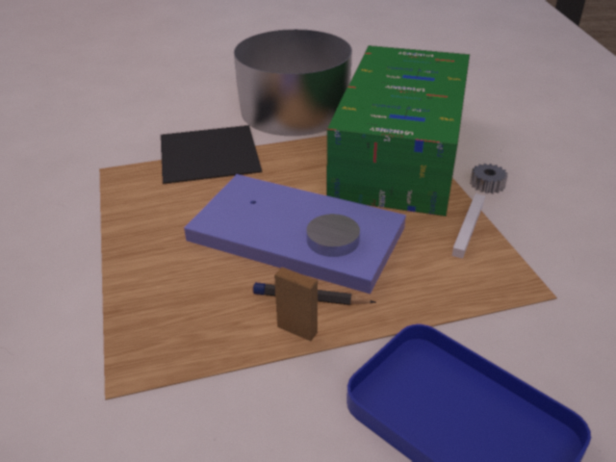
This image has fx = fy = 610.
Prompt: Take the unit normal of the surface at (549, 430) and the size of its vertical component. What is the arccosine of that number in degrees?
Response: 0 deg

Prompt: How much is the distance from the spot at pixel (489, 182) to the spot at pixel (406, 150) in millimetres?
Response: 101 millimetres

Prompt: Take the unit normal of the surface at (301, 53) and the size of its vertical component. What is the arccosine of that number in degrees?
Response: 89 deg

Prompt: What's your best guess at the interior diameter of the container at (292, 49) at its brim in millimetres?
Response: 125 millimetres

